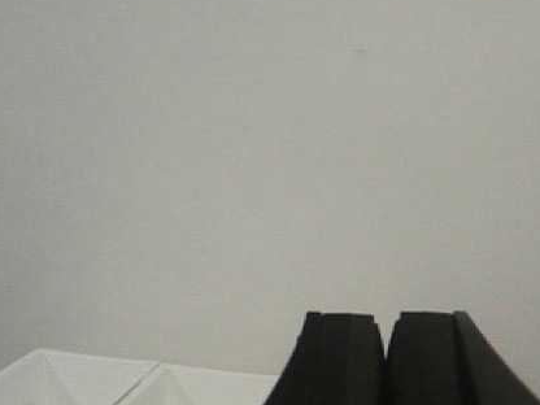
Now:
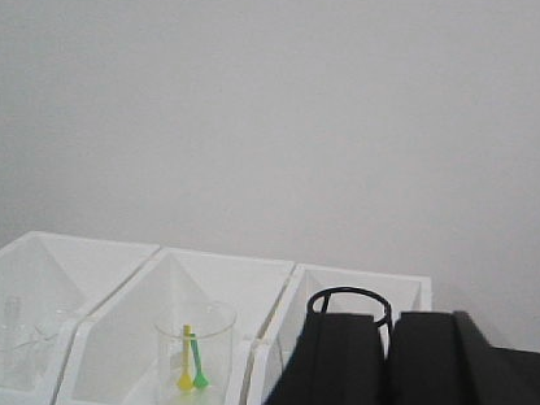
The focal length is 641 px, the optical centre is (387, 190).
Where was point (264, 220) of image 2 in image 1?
[256, 337]
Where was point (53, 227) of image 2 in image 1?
[58, 346]
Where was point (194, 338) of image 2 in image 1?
out of view
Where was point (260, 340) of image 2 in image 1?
out of view
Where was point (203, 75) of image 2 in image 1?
[209, 206]
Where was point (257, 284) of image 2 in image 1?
[248, 399]
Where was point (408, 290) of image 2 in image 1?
hidden
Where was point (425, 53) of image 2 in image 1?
[403, 187]
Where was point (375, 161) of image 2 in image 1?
[360, 282]
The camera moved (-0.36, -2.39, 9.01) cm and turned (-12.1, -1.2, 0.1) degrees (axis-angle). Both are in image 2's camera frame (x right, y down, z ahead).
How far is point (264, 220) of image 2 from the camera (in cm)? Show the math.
Same point in image 1: (256, 337)
Lens distortion: small
With the camera's turn undone = (256, 337) rotated by (12.1, 1.2, -0.1) degrees = (273, 199)
Parallax in y = 199 - 220 = -21 px
Pixels from centre = 199 - 190 = 9 px
Depth = (focal length × move down - pixels from centre × move ahead) / parallax = (641 × (-2.39) - 9 × 9.01) / (-21) = (-1531.99 - 81.09) / (-21) = -1613.08 / (-21) = 76.8 cm
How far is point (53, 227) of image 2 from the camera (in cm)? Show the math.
Same point in image 1: (58, 346)
Lens distortion: small
With the camera's turn undone = (58, 346) rotated by (12.1, 1.2, -0.1) degrees = (84, 207)
Parallax in x = 84 - 53 = 31 px
Pixels from centre = 84 - 387 = -303 px
Depth = (focal length × move right - pixels from centre × move ahead) / parallax = (641 × (-0.36) - (-303) × 9.01) / 31 = (-230.76 - (-2730.03)) / 31 = 2499.27 / 31 = 80.6 cm
